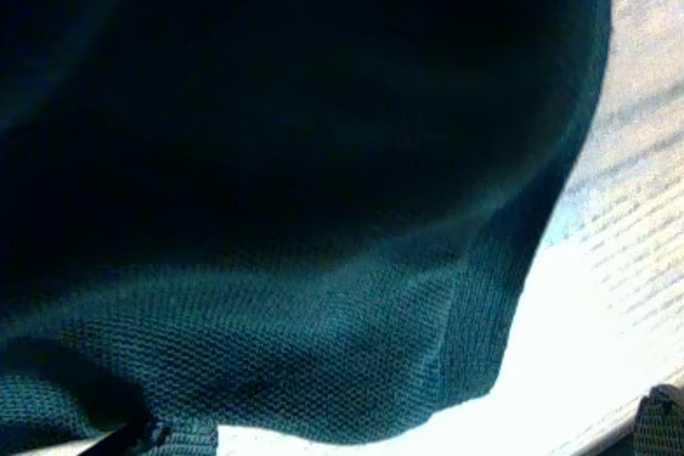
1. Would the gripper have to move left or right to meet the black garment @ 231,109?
left
